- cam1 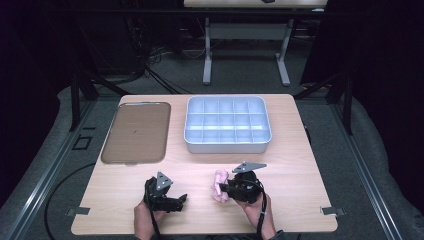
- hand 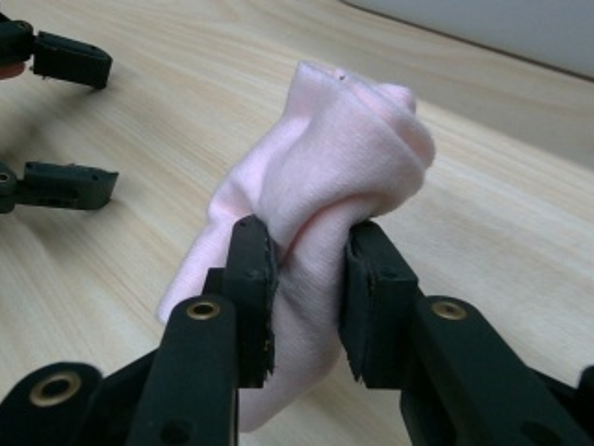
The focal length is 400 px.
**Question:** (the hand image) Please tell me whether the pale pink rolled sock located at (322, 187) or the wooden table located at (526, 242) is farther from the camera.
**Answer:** wooden table

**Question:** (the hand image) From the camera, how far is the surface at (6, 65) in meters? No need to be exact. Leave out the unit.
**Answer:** 0.21

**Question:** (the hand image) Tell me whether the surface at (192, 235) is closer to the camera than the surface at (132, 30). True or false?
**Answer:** True.

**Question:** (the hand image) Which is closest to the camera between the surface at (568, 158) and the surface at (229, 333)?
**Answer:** surface at (229, 333)

